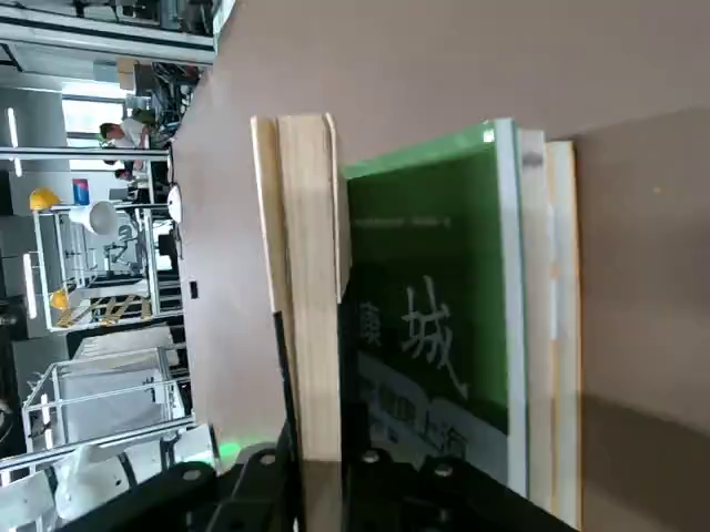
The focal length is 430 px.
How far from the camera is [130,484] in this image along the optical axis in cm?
115.9

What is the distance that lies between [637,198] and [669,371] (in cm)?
6.0

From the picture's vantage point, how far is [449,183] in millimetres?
172

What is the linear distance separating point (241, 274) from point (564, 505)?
0.649 meters

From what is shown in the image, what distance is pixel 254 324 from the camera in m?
0.695

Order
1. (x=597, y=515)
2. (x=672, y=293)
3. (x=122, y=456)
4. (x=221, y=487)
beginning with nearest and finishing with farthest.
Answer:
1. (x=221, y=487)
2. (x=672, y=293)
3. (x=597, y=515)
4. (x=122, y=456)

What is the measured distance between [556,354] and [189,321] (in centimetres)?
170.4

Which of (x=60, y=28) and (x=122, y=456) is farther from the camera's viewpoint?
(x=122, y=456)

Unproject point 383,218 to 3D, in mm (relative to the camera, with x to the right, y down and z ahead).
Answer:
(14, -25, 222)

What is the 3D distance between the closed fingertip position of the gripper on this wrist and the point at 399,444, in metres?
0.089

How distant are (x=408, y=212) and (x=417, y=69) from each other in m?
0.109

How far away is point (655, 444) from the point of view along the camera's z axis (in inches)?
5.93

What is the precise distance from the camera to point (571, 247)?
167 millimetres

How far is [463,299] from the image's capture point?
172 mm

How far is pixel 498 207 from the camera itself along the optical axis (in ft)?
0.493

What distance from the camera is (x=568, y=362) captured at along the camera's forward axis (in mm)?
170

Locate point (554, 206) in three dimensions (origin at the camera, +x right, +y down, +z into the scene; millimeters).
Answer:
(75, -23, 162)

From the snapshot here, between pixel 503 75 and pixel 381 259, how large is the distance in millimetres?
106

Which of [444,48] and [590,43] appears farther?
[444,48]

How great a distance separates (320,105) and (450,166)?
0.254 meters

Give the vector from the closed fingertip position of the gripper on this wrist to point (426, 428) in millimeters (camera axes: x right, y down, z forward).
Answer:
(42, 22, 49)

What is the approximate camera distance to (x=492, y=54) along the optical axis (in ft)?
0.669

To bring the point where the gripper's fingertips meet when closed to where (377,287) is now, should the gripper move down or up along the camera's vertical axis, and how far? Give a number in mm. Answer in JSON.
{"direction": "up", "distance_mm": 44}

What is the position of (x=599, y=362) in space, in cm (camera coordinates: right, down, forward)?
(9.5, 3.7, 16.6)

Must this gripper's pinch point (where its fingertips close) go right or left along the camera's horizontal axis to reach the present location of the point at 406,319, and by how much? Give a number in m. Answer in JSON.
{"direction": "right", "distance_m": 0.033}

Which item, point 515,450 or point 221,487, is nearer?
point 221,487

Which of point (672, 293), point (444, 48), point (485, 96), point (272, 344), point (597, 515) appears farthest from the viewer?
point (272, 344)
